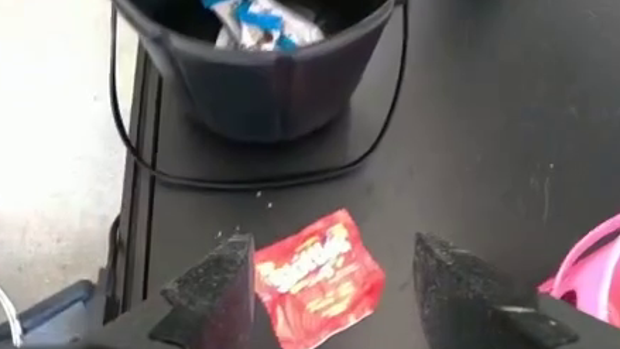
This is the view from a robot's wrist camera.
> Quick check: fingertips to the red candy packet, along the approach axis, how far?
around 17.4 cm
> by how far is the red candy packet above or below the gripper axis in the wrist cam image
down by 11.5 cm
